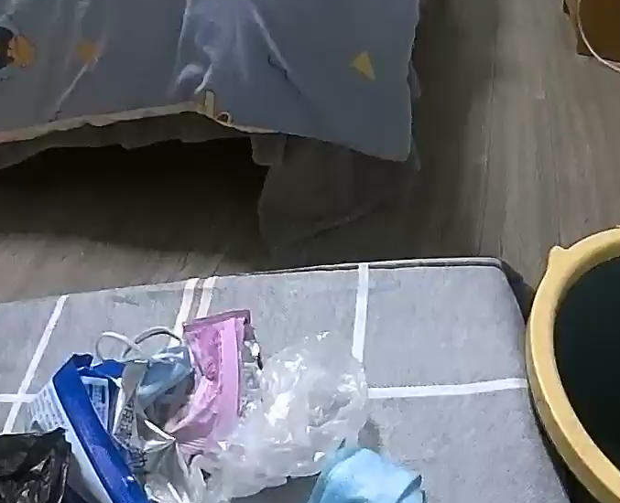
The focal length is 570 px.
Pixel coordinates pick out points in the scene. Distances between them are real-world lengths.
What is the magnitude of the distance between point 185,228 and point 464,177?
0.464 metres

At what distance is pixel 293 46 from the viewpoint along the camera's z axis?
0.634 m

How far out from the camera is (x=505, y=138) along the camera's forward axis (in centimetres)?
101.4

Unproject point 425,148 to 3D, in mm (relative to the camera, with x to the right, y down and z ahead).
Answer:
(206, -192, 1003)

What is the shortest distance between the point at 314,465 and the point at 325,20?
1.665 ft

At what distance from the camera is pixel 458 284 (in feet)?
1.313

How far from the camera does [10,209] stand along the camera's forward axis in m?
1.045

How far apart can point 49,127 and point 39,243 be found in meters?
0.218

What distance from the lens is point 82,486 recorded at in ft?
0.832

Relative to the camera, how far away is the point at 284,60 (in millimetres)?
645

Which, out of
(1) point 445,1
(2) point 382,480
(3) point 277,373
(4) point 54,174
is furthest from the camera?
(1) point 445,1

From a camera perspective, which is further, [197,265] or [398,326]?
[197,265]

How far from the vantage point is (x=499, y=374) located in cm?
33.3

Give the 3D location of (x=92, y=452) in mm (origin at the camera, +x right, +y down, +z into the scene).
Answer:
(-113, 99, 260)

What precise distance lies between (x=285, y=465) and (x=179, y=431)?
74 mm

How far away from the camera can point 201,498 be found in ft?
0.807

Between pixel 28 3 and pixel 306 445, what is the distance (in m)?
0.798

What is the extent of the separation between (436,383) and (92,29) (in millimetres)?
679

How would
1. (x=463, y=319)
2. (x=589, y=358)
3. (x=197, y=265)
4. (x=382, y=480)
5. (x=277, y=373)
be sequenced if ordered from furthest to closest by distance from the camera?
1. (x=197, y=265)
2. (x=589, y=358)
3. (x=463, y=319)
4. (x=277, y=373)
5. (x=382, y=480)

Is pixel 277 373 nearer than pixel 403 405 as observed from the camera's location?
Yes

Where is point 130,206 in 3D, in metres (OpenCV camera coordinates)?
(-0.315, -0.089, 0.967)

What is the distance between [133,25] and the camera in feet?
2.291

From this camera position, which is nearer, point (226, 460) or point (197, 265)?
point (226, 460)
